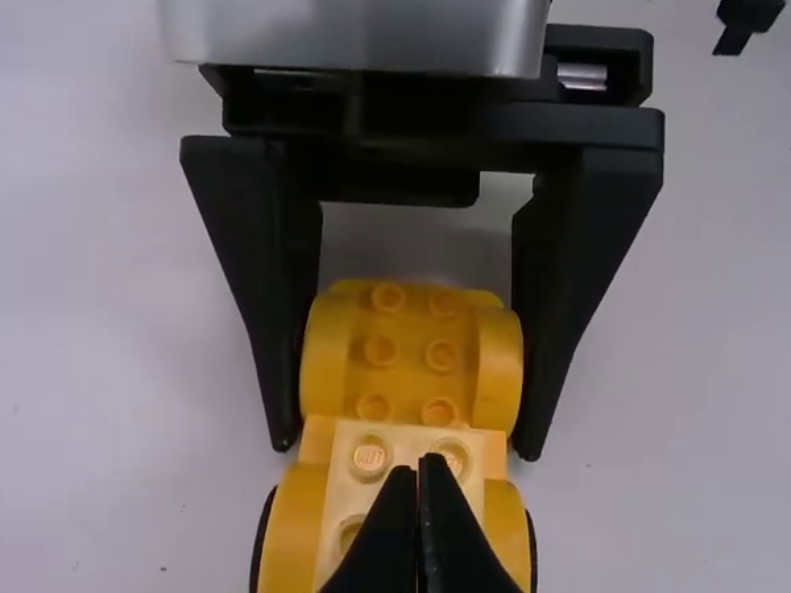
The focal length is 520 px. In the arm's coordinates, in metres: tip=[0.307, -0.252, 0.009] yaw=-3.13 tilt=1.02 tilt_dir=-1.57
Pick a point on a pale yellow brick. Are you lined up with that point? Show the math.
Pale yellow brick: at (411, 443)
Going straight down, the gripper lands at: (415, 529)
Offset right in the image ≈ -0.001 m
Offset up in the image ≈ 0.011 m
Image right, in the arm's axes = (cos(yaw), sin(yaw)) = (cos(-3.13), sin(-3.13)) = (-1.000, -0.012)
Image up, in the arm's axes = (-sin(yaw), cos(yaw)) = (0.012, -1.000)
Move = offset right × image right + offset up × image up = -0.001 × (-1.000, -0.012) + 0.011 × (0.012, -1.000) = (0.001, -0.011) m
New position = tip + move = (0.307, -0.252) + (0.001, -0.011) = (0.308, -0.263) m
Distance to move = √(0.001² + (-0.011)²) = 0.011 m
Lined up (within 0.02 m)? 0.011 < 0.02, so yes
